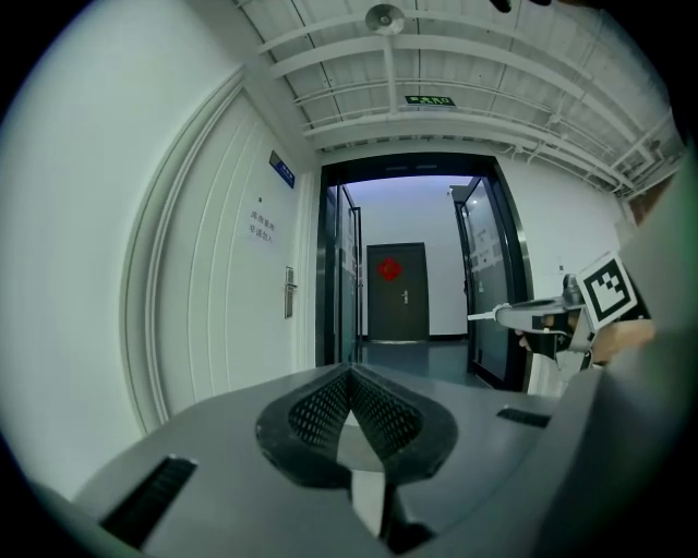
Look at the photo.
At what distance from the camera does the red ornament at (389, 268) appear, in meters? Leave out the unit.
=> 3.6
At what distance from the camera does the surface at (309, 254) appear, in meters? Leave out the unit.
=> 1.2
At what distance from the camera does the surface at (300, 241) appear, in meters? Leave out the unit.
=> 1.1
